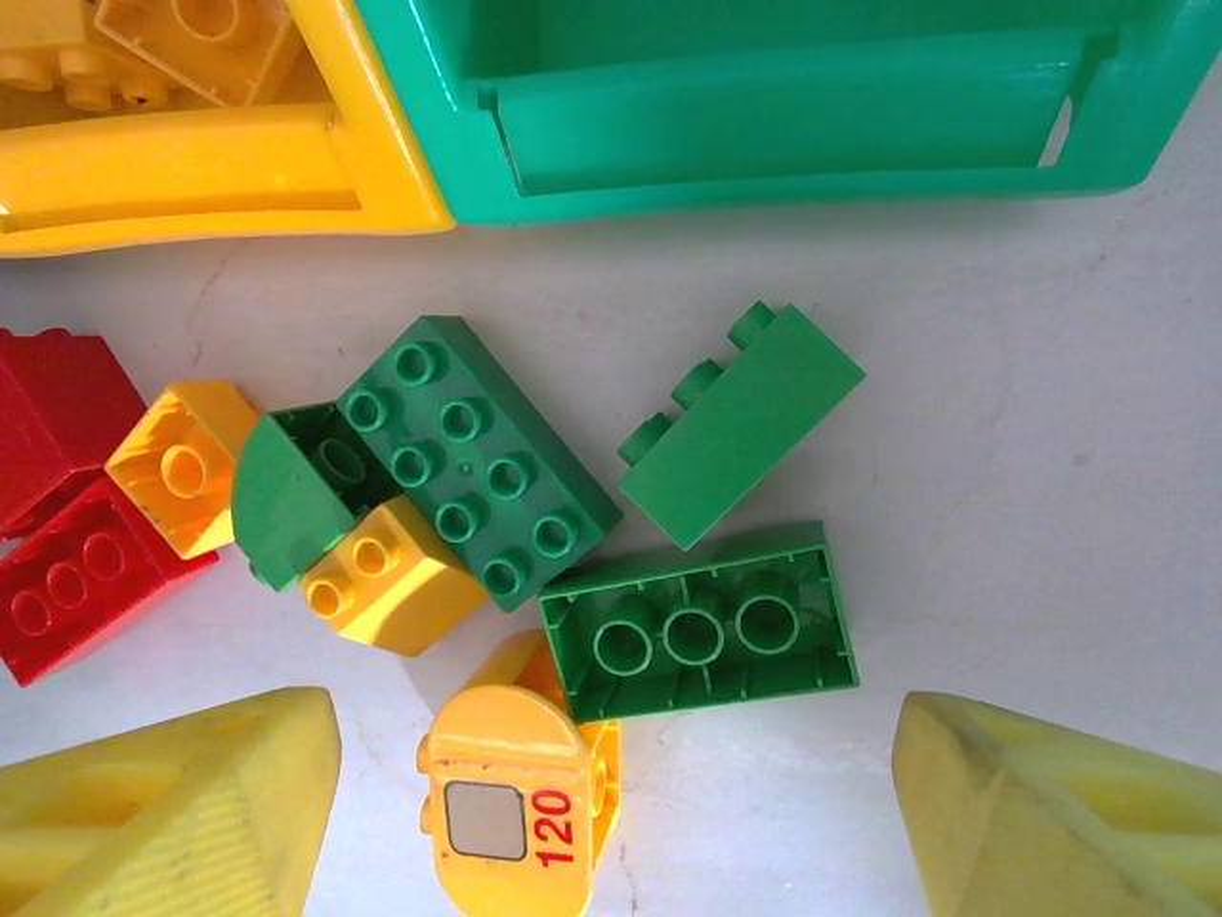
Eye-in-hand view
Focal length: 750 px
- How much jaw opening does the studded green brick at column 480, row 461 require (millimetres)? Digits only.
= 35
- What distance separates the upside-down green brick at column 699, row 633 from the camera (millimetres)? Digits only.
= 167
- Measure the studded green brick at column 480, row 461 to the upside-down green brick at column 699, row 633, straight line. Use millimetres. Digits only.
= 62
